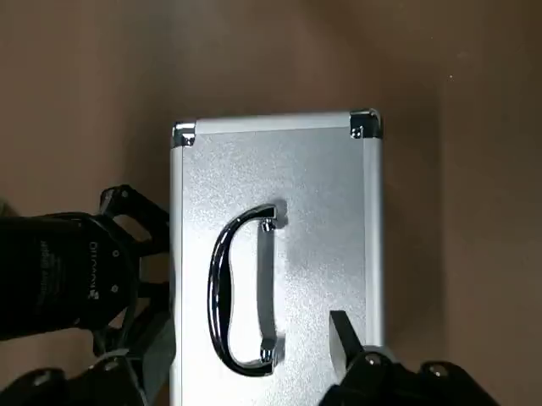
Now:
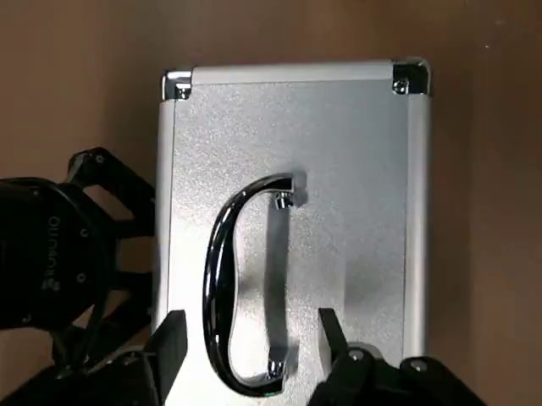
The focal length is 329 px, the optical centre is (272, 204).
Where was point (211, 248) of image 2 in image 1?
[212, 263]
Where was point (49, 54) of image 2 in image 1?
[73, 93]
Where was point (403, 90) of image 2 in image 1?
[359, 134]
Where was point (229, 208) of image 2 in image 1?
[227, 232]
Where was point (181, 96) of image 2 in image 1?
[187, 143]
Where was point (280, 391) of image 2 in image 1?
[270, 372]
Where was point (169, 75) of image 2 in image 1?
[178, 126]
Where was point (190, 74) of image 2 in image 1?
[194, 125]
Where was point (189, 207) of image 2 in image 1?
[196, 231]
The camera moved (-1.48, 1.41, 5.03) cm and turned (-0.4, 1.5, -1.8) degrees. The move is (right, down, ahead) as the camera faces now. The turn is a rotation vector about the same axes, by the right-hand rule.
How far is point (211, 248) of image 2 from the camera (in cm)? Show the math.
In image 1: (212, 263)
Lens distortion: small
With the camera's turn undone = (212, 263) rotated by (0.4, -1.5, 1.8) degrees = (201, 259)
Disparity in y = 259 - 248 = 11 px
Pixels from centre = 259 - 204 = 55 px
Depth = (focal length * move down - pixels from centre * move ahead) / disparity = (329 * 1.41 - 55 * 5.03) / 11 = (463.89 - 276.65) / 11 = 187.24 / 11 = 17.0 cm
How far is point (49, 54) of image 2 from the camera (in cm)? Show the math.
In image 1: (73, 93)
Lens distortion: small
With the camera's turn undone = (73, 93) rotated by (0.4, -1.5, 1.8) degrees = (64, 82)
Disparity in y = 82 - 54 = 28 px
Pixels from centre = 82 - 204 = -122 px
Depth = (focal length * move down - pixels from centre * move ahead) / disparity = (329 * 1.41 - (-122) * 5.03) / 28 = (463.89 - (-613.66)) / 28 = 1077.55 / 28 = 38.5 cm
